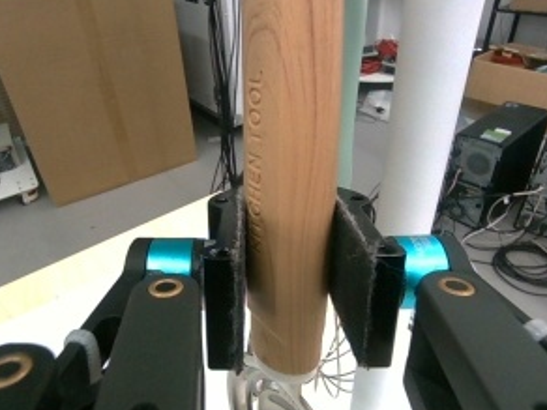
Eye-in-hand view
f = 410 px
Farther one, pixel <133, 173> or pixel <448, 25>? pixel <133, 173>
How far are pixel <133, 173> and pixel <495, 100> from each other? 6.4ft
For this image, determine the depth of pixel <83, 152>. 5.7ft
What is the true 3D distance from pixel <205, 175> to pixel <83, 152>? 1.8ft
